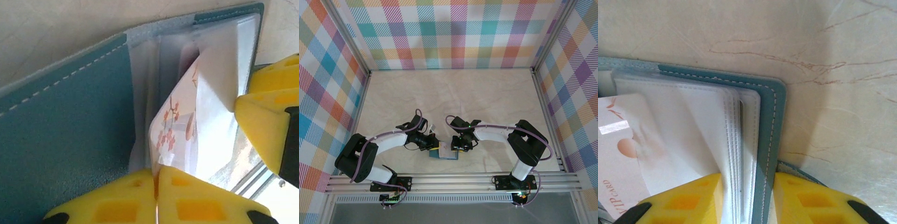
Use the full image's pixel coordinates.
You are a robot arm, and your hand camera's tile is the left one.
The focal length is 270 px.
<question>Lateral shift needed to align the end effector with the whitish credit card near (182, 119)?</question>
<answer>My estimate is 0.011 m to the right.</answer>
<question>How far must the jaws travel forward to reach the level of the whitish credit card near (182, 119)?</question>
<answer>0.025 m more.</answer>
